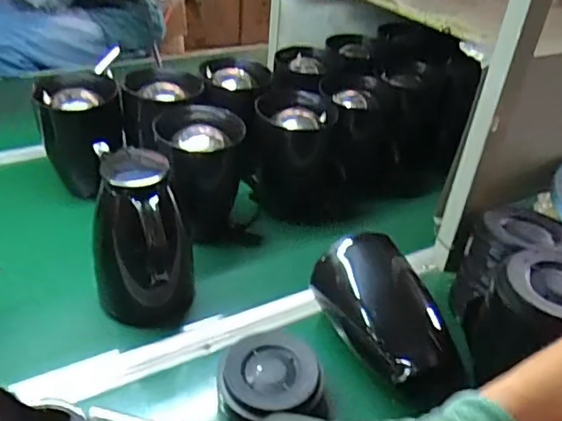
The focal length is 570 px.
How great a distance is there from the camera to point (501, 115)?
2.443 ft

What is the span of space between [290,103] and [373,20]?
0.37 metres

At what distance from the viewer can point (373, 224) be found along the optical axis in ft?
3.51

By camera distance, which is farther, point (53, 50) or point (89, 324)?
point (53, 50)

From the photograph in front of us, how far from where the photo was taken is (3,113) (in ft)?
4.37

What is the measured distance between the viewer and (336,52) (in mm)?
1101

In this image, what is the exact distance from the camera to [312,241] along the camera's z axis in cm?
96.8

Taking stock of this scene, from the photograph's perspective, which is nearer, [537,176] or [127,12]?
[537,176]

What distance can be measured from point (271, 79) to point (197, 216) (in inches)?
10.68

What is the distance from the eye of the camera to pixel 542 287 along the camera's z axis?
592 mm

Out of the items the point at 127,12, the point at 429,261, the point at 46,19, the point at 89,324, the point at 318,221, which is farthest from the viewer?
the point at 127,12

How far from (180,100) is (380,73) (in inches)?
15.93

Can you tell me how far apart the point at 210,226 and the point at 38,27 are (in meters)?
0.76

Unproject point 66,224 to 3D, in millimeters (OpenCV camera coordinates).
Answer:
(-341, 22, 923)

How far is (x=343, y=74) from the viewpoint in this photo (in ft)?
3.40

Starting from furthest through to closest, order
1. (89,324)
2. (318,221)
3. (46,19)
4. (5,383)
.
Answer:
(46,19), (318,221), (89,324), (5,383)

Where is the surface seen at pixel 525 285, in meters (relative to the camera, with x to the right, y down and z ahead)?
(0.256, 0.079, 0.592)

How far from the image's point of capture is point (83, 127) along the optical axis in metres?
0.88

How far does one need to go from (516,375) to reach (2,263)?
72.5 centimetres

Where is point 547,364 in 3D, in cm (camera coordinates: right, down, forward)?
(18.0, 10.4, 38.1)

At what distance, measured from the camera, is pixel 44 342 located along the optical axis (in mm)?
724

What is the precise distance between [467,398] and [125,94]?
0.72 meters

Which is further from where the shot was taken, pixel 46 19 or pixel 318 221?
pixel 46 19
